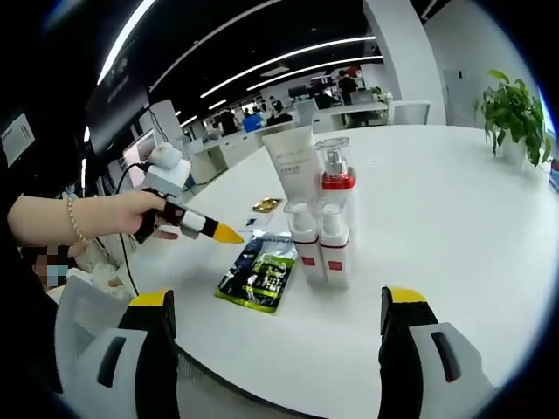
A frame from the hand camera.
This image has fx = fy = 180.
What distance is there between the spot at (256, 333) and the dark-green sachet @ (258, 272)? Just about 10.4 centimeters.
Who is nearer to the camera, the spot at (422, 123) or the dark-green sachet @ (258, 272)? It's the dark-green sachet @ (258, 272).
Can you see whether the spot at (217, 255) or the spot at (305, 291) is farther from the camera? Probably the spot at (217, 255).
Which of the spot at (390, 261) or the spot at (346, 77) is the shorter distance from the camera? That's the spot at (390, 261).
